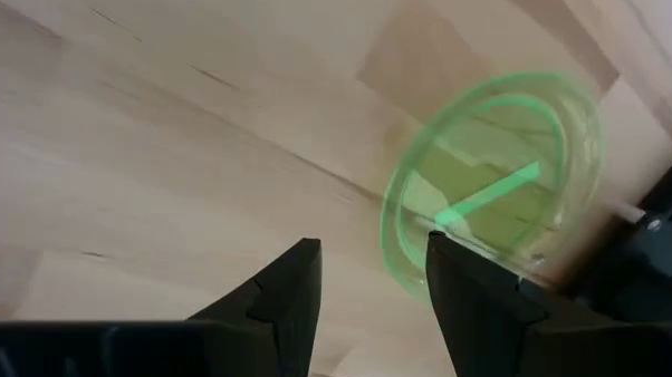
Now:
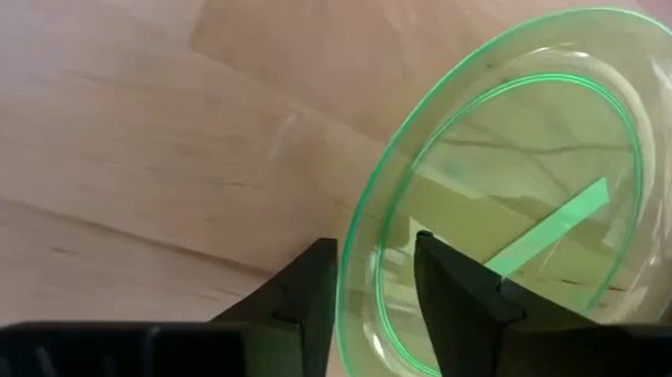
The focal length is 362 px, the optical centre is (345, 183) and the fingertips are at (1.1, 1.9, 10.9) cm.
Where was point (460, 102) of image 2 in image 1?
[472, 107]
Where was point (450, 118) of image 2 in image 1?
[462, 117]
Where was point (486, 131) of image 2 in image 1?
[485, 122]
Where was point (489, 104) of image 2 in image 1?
[488, 110]
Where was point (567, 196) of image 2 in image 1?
[520, 166]
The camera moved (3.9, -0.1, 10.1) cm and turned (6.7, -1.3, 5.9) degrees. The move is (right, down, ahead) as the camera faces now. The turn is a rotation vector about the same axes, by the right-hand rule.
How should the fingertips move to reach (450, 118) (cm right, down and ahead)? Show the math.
Match in image 1: (462, 117)
Lens distortion: small, but the parallax is too slight for a reliable depth
Estimated depth: about 10.8 cm
Right of the camera = (x - centre x) * depth / focal length = (450 - 345) * 10.8 / 362 = 3.1 cm
Down from the camera = (y - centre y) * depth / focal length = (118 - 183) * 10.8 / 362 = -1.9 cm
From the fingertips = (right, down, depth) - fingertips = (3.1, -1.9, 10.8) - (1.1, 1.9, 10.9) = (2.0, -3.8, -0.1) cm
If I closed now, would that point be between the fingertips? no
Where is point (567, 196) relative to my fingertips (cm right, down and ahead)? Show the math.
Match in image 1: (520, 166)
Lens distortion: small, but the parallax is too slight for a reliable depth
Estimated depth: about 13.5 cm
Right of the camera = (x - centre x) * depth / focal length = (567 - 345) * 13.5 / 362 = 8.3 cm
Down from the camera = (y - centre y) * depth / focal length = (196 - 183) * 13.5 / 362 = 0.5 cm
From the fingertips = (right, down, depth) - fingertips = (8.3, 0.5, 13.5) - (1.1, 1.9, 10.9) = (7.2, -1.4, 2.6) cm
If I closed now, would that point be between the fingertips? no
